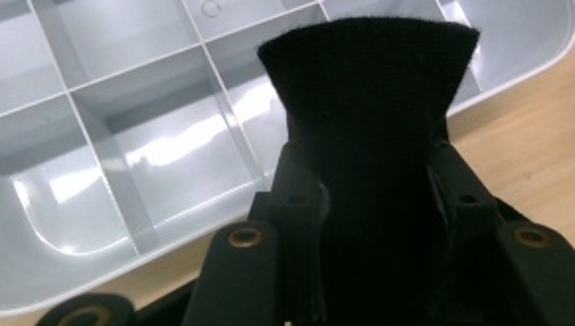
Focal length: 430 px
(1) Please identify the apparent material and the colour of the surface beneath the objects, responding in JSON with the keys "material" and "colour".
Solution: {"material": "wood", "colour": "light brown"}
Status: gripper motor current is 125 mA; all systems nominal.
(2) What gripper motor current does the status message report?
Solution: 125 mA
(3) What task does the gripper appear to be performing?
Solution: Handling a soft black fabric item
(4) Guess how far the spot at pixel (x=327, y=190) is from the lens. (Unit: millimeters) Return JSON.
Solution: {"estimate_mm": 88}
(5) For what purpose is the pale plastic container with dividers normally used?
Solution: Sorting and storing small items
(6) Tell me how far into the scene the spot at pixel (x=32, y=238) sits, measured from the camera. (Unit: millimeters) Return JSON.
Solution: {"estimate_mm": 230}
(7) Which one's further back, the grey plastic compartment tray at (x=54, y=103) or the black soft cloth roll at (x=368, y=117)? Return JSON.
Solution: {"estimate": "grey plastic compartment tray"}
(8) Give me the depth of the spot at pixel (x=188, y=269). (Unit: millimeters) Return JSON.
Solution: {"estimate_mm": 243}
